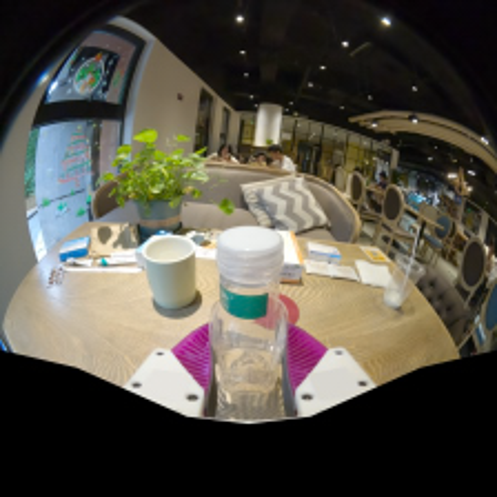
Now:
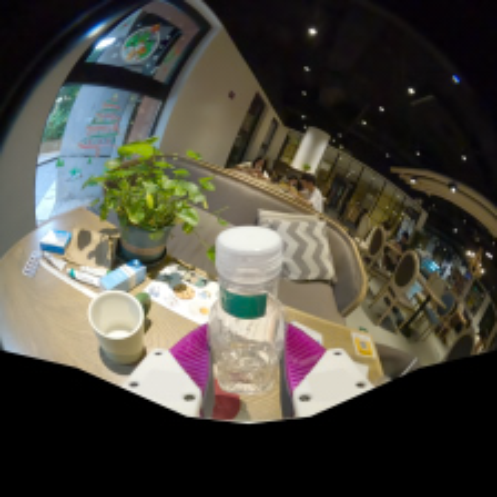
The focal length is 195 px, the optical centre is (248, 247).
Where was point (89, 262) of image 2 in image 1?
[117, 249]
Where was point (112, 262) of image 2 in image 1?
[138, 243]
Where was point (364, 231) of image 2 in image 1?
[343, 183]
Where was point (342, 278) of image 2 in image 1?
[335, 219]
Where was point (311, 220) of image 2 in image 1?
[290, 179]
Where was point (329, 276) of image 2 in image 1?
[323, 221]
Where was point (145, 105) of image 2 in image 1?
[107, 128]
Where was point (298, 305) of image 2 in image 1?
hidden
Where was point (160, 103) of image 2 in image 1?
[120, 122]
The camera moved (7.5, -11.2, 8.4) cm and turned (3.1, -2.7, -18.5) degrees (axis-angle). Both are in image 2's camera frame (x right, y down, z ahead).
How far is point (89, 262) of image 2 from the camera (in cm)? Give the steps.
In image 1: (117, 249)
Lens distortion: too large to triangulate
Depth ≈ 34.0 cm
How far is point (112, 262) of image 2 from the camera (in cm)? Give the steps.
In image 1: (138, 243)
Lens distortion: too large to triangulate
Depth ≈ 37.5 cm
